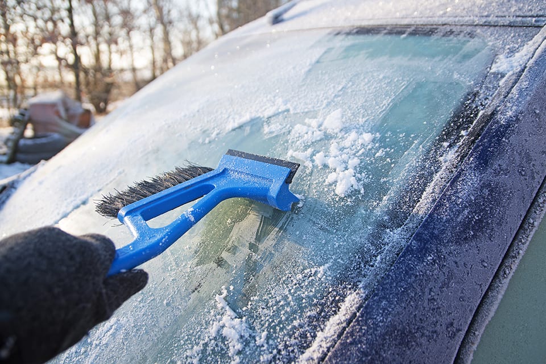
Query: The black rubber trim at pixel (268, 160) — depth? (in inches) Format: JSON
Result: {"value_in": 22.5}
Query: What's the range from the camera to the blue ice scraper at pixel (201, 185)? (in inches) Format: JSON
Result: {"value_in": 22.4}
